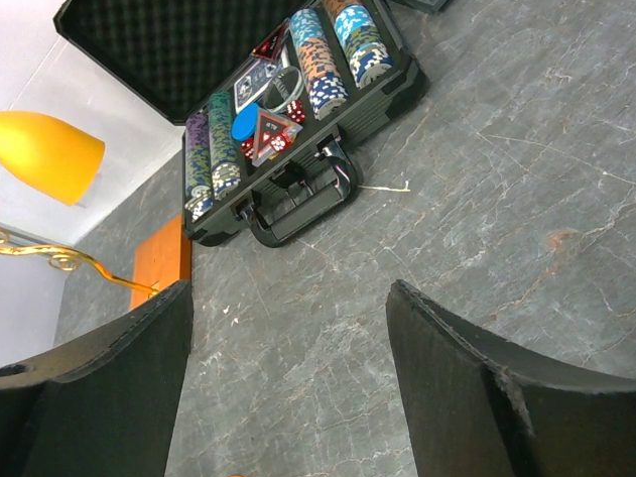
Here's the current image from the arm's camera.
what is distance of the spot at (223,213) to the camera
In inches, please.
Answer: The camera is 19.9 in from the spot at (223,213).
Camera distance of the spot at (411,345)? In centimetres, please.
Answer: I'd say 11.8 cm.
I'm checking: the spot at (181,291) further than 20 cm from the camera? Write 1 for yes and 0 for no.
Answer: 0
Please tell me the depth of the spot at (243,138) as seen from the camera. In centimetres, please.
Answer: Depth: 52.0 cm.
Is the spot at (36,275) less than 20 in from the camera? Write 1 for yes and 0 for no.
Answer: 0
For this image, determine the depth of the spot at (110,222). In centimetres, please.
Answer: Approximately 84.2 cm.
